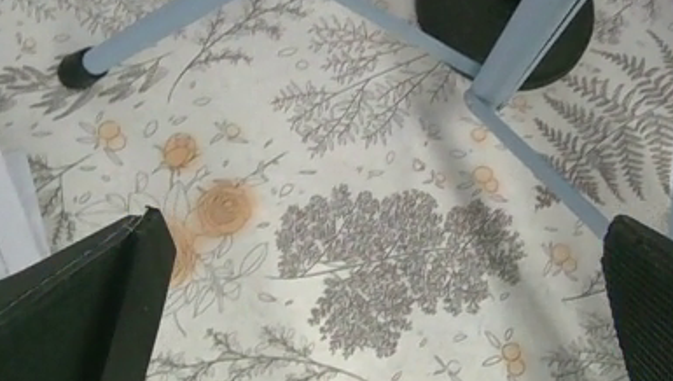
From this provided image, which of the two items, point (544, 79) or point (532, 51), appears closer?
point (532, 51)

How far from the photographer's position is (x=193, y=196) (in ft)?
1.30

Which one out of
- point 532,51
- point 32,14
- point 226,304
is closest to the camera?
point 532,51

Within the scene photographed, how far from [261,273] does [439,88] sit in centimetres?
14.6

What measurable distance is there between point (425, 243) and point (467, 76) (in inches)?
3.86

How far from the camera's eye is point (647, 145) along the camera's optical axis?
1.413ft

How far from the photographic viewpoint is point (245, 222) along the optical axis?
15.57 inches

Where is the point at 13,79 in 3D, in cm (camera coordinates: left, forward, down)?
(17.0, 40.6, -5.9)

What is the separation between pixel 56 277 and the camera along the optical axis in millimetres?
111

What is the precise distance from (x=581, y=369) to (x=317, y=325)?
0.14m

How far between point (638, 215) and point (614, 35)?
11.6 centimetres

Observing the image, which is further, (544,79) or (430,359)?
(544,79)

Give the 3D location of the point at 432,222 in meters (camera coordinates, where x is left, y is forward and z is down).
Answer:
(-0.052, 0.405, 0.017)

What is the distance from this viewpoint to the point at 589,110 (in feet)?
1.42

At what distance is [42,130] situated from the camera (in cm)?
40.0

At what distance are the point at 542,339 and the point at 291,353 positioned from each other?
130mm

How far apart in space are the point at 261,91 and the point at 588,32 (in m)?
0.20

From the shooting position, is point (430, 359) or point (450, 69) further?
point (450, 69)

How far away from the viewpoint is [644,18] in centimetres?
45.7

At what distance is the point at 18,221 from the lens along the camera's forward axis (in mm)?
383

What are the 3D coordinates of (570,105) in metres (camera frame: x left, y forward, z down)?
(-0.139, 0.434, -0.050)

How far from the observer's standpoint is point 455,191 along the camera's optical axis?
41.1 cm

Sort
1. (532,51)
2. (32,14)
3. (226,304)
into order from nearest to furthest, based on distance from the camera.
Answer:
1. (532,51)
2. (226,304)
3. (32,14)
